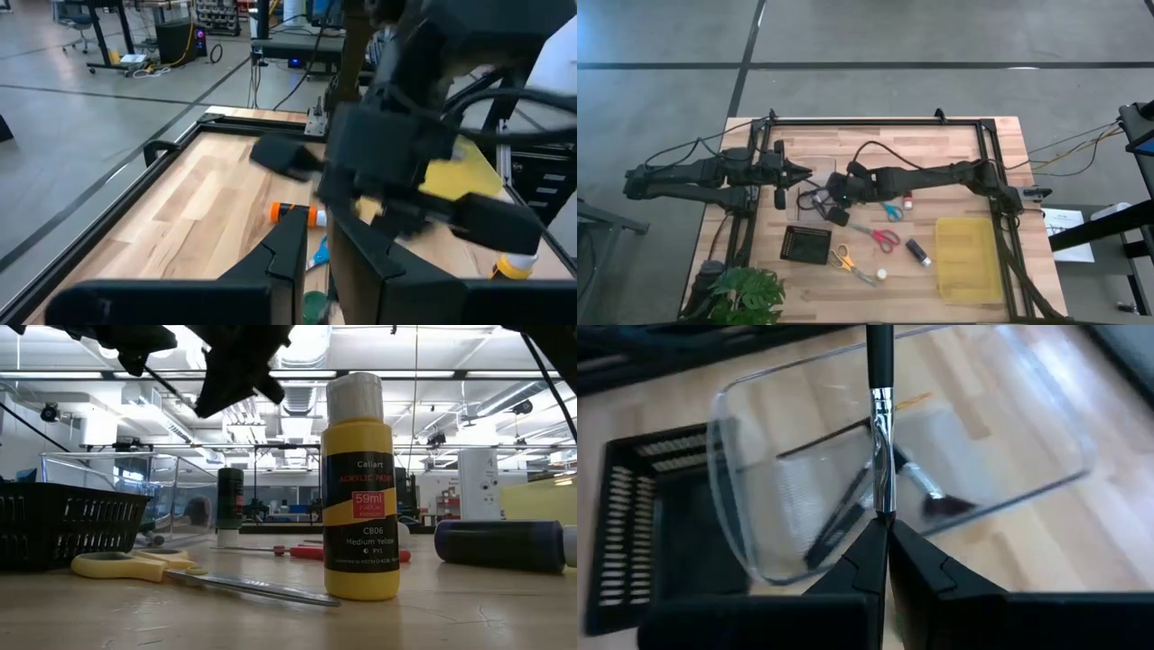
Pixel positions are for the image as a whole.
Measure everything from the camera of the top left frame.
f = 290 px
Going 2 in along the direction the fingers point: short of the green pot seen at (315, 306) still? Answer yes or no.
yes

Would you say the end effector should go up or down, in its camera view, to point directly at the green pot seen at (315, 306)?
down

